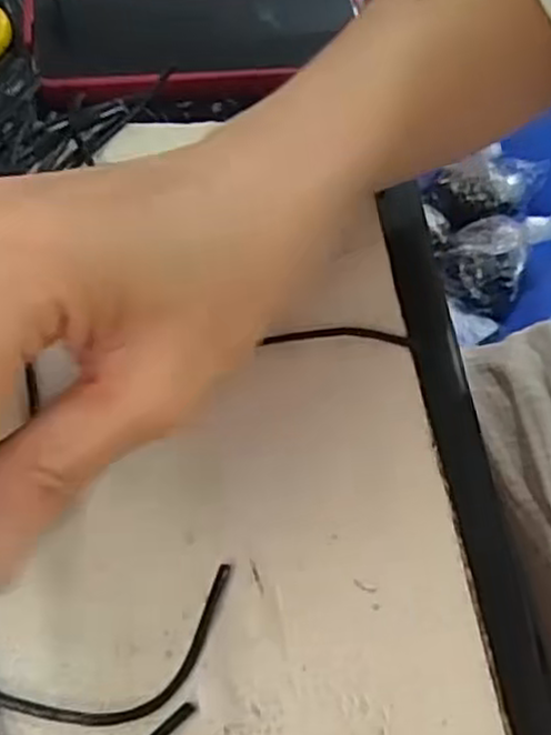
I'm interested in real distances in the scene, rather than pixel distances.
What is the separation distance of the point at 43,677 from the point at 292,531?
2.84 inches

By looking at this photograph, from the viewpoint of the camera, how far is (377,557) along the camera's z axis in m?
0.24

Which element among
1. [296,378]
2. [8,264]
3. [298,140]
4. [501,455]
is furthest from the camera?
[501,455]

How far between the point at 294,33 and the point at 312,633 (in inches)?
13.35

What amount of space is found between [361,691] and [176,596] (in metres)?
0.05

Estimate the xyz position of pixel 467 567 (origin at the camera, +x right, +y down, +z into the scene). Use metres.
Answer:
(0.055, 0.056, 0.239)

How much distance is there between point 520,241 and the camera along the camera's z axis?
116.4 centimetres

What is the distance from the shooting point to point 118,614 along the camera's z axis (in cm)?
22.4

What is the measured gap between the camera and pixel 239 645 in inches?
8.76

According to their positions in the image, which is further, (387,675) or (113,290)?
(387,675)

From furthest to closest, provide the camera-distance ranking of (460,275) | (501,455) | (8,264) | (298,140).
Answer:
(460,275)
(501,455)
(298,140)
(8,264)

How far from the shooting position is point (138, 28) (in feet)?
1.39

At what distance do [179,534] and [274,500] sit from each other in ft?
0.09

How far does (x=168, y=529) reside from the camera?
0.774ft

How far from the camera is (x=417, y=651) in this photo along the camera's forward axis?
22.5 centimetres

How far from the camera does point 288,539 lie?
0.24 metres

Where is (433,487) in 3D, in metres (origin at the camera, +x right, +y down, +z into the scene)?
(0.048, 0.036, 0.250)

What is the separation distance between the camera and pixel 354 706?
216 mm

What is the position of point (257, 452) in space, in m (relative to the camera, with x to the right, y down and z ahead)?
(-0.005, 0.025, 0.251)

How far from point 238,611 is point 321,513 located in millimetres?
36

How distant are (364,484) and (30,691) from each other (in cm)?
10.2

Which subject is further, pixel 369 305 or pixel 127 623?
pixel 369 305
